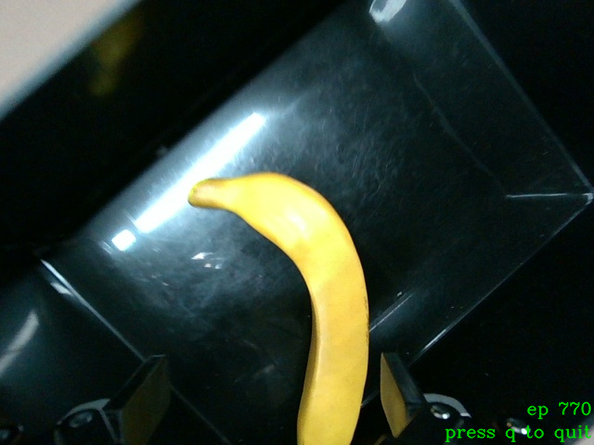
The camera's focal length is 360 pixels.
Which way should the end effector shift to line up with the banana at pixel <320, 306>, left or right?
right

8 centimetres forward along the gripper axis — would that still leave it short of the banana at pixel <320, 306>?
no

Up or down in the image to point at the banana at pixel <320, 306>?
up

